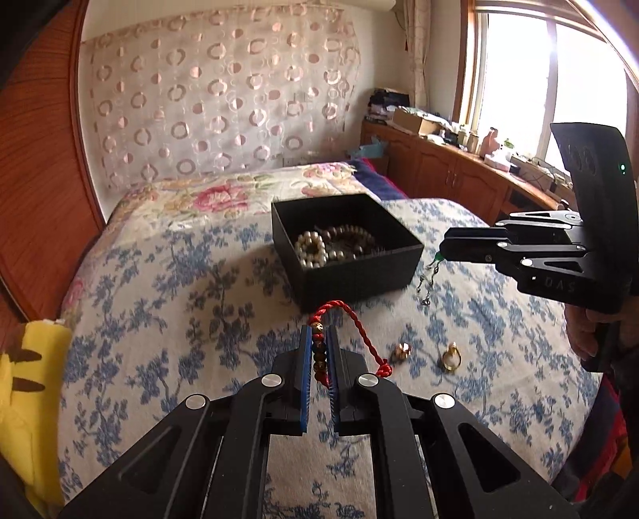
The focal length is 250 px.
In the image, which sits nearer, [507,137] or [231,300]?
[231,300]

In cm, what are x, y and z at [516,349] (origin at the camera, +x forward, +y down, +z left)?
(19.6, 8.5, -21.7)

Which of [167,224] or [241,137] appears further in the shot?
[241,137]

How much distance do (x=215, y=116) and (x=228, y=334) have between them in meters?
1.964

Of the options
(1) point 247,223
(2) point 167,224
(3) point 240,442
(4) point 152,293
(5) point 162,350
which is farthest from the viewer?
(2) point 167,224

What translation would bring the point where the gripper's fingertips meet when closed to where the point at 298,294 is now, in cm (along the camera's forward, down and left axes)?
(9.2, -1.4, 1.8)

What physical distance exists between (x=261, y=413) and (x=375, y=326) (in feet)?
0.567

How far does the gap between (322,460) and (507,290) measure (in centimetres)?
31.0

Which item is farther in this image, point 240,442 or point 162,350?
point 162,350

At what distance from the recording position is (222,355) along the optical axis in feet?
0.619

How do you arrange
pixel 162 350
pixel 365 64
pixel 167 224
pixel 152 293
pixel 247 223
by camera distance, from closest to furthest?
pixel 162 350
pixel 152 293
pixel 247 223
pixel 167 224
pixel 365 64

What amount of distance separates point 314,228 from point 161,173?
198.0 cm

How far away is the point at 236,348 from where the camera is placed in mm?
195

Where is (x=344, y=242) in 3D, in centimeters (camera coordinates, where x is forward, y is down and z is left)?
(28.2, -3.4, -2.9)

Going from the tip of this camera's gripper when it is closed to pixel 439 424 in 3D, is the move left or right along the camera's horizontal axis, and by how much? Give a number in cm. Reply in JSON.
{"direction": "right", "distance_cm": 3.6}

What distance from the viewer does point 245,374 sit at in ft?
0.584

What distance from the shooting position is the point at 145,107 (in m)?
1.197

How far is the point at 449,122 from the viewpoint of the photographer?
1479mm

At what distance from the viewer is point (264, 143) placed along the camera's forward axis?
1825 millimetres

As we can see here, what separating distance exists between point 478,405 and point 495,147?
65.75 inches

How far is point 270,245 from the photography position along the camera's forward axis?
30.8 centimetres

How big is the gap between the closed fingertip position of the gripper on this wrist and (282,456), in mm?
95

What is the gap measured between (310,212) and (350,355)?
0.228 meters

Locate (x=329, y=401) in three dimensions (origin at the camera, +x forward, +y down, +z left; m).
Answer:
(0.166, 0.098, -0.008)

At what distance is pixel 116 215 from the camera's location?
0.862 meters

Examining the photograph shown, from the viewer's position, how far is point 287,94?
160.5 cm

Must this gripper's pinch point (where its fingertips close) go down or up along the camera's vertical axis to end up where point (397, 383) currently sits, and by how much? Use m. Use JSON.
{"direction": "down", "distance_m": 0.056}
